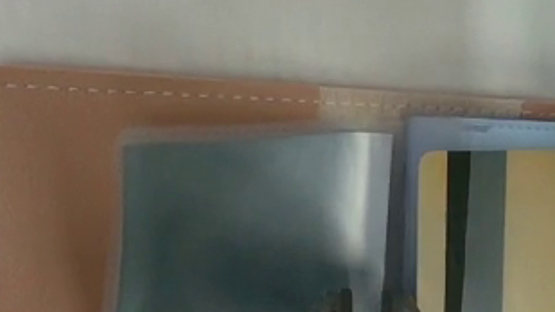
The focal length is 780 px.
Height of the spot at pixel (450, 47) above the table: 0.0 cm
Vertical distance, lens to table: 14.4 cm
